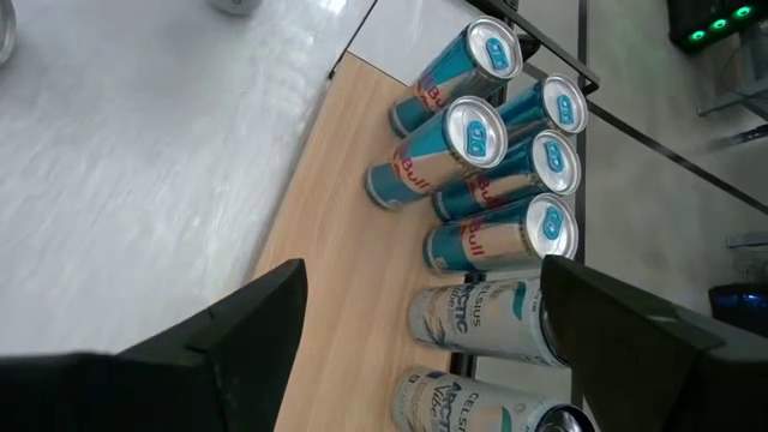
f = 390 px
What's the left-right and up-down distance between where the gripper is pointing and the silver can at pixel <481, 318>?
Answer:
The end effector points straight at the silver can at pixel <481, 318> after shifting 5.8 centimeters right and 10.6 centimeters down.
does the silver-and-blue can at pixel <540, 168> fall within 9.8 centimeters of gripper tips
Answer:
No.
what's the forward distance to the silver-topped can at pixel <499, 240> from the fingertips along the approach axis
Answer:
The gripper's remaining advance to be level with the silver-topped can at pixel <499, 240> is 17.1 centimeters.
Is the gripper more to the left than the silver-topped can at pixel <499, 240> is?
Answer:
Yes.
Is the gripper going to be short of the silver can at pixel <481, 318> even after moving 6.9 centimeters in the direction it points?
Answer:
Yes.
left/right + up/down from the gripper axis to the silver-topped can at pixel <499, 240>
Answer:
The sideways and vertical offset from the gripper's axis to the silver-topped can at pixel <499, 240> is 7.7 centimeters right and 6.4 centimeters down.
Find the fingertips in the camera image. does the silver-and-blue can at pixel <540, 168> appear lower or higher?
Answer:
In the camera image, the silver-and-blue can at pixel <540, 168> appears higher than the fingertips.
